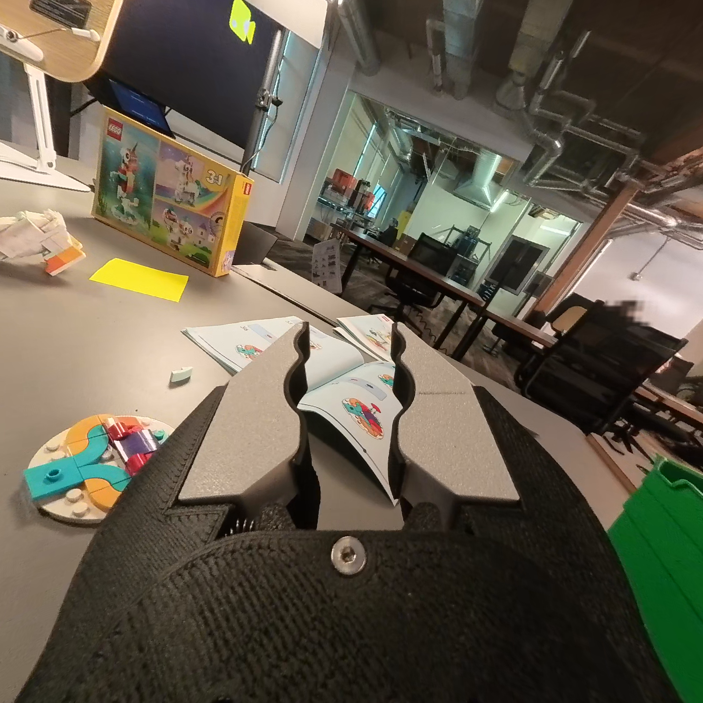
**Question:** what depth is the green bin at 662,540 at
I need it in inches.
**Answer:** 7.9 in

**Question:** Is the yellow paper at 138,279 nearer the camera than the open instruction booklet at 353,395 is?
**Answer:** nope

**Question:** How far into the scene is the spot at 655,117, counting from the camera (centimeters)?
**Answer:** 333.5 cm

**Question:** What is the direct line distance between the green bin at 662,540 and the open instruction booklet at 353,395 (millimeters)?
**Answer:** 235 mm

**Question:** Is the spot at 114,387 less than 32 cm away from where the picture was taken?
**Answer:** yep

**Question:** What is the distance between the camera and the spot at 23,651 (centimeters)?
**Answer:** 9.4 cm

